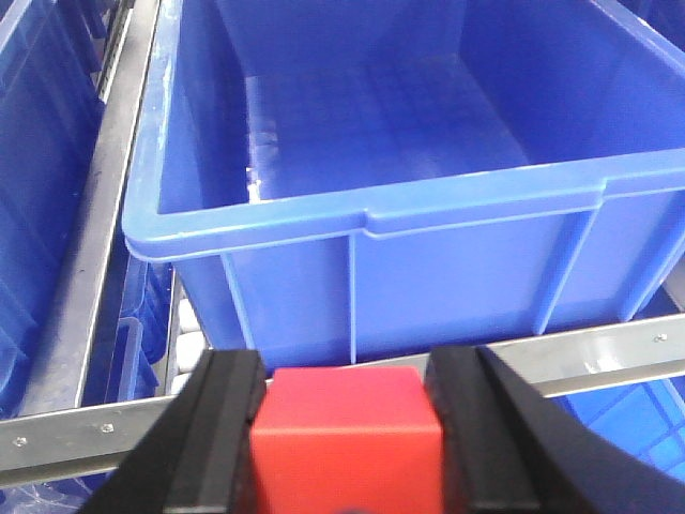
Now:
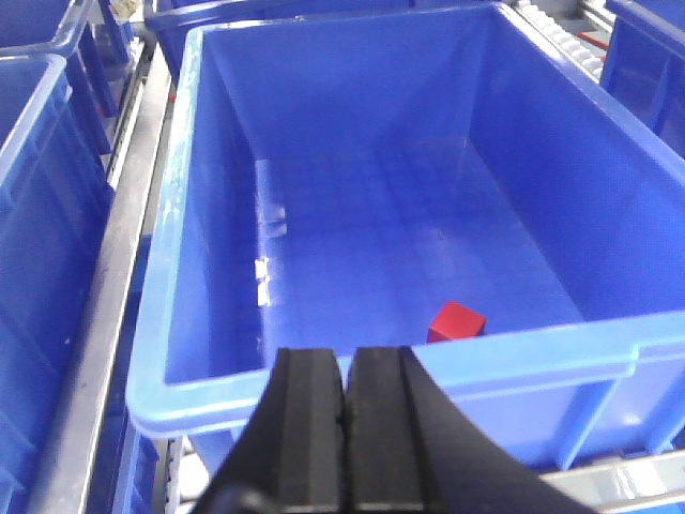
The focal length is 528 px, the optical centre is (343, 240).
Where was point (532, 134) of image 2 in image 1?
[520, 36]
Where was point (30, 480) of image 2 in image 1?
[33, 351]
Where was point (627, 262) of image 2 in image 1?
[607, 146]
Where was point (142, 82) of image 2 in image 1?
[131, 8]
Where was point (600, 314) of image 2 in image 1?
hidden
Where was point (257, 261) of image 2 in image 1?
[248, 168]
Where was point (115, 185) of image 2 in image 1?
[105, 99]
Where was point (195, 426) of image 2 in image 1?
[188, 251]
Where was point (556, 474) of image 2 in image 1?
[532, 338]
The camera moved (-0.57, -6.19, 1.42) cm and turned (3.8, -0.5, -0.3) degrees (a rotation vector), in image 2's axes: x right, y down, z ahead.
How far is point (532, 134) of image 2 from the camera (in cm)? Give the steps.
Match in image 1: (520, 36)
Lens distortion: small
Corrected for the turn = (520, 36) rotated by (-3.8, 0.5, 0.3) degrees = (522, 76)
Parallax in y = 76 − 134 = -58 px
Pixels from centre = 76 − 240 = -164 px
Depth = (focal length × move down − pixels from centre × move ahead) ÷ parallax = (528 × (-6.19) − (-164) × 1.42) ÷ (-58) = (-3268.32 − (-232.88)) ÷ (-58) = -3035.44 ÷ (-58) = 52.3 cm
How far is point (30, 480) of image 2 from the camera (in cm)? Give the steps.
Match in image 1: (33, 351)
Lens distortion: small
Corrected for the turn = (33, 351) rotated by (-3.8, 0.5, 0.3) degrees = (34, 386)
Parallax in y = 386 − 480 = -94 px
Pixels from centre = 386 − 240 = 146 px
Depth = (focal length × move down − pixels from centre × move ahead) ÷ parallax = (528 × (-6.19) − 146 × 1.42) ÷ (-94) = (-3268.32 − 207.32) ÷ (-94) = -3475.64 ÷ (-94) = 37.0 cm
